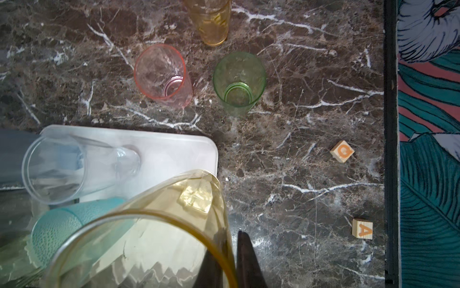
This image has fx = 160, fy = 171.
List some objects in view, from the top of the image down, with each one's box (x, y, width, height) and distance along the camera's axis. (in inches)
1. white plastic tray: [41, 125, 177, 77]; 13.2 in
2. wooden letter block: [330, 140, 25, 23]; 12.4 in
3. teal textured cup: [31, 198, 93, 70]; 8.7 in
4. wooden letter block: [352, 219, 21, 20]; 12.1 in

